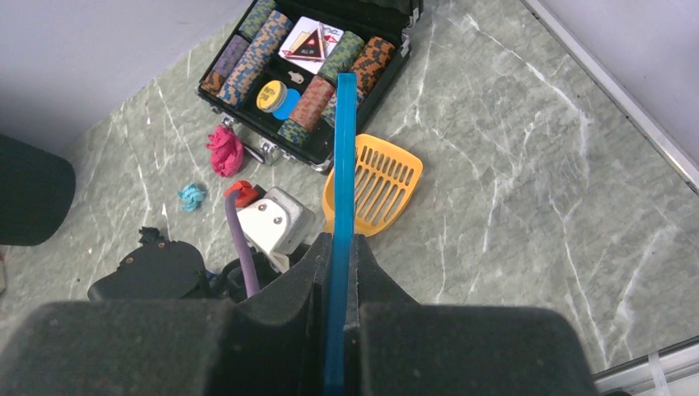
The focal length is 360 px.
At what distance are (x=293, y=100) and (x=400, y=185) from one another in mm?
213

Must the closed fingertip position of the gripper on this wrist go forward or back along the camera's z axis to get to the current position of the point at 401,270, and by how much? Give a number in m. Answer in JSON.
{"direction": "forward", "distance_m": 0.260}

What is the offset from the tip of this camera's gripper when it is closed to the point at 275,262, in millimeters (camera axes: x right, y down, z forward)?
(-60, 36, 145)

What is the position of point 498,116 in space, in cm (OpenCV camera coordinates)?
(16.6, -9.3, 41.5)

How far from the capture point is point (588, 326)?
1.082 feet

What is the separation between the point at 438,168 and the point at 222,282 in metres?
0.266

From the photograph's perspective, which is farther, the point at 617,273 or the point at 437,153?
the point at 437,153

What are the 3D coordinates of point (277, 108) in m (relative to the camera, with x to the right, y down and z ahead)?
(-0.115, -0.128, 0.522)

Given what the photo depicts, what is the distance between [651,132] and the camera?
0.353 meters

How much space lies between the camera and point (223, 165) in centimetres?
52.6

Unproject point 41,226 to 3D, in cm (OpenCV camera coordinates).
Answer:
(-58.3, 5.6, 65.6)

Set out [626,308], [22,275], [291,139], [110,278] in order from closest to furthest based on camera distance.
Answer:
[110,278]
[626,308]
[291,139]
[22,275]

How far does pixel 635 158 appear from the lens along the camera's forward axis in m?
0.352

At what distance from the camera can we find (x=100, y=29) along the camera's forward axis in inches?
23.08

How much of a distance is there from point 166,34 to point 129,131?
0.194m

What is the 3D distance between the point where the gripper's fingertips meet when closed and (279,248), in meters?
0.143

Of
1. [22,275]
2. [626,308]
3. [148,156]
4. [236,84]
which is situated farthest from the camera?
[22,275]

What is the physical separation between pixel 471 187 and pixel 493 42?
0.190m

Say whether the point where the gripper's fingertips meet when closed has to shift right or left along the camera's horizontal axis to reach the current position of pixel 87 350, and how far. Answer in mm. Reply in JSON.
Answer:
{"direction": "left", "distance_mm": 18}

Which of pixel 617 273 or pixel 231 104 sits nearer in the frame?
pixel 617 273

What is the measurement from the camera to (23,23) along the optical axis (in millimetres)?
541

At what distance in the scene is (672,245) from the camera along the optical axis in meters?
0.323

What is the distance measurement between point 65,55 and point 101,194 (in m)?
0.243

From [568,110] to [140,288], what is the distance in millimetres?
431

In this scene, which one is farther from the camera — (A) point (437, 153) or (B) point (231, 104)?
(B) point (231, 104)

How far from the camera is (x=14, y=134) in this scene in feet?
2.258

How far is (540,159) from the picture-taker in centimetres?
38.5
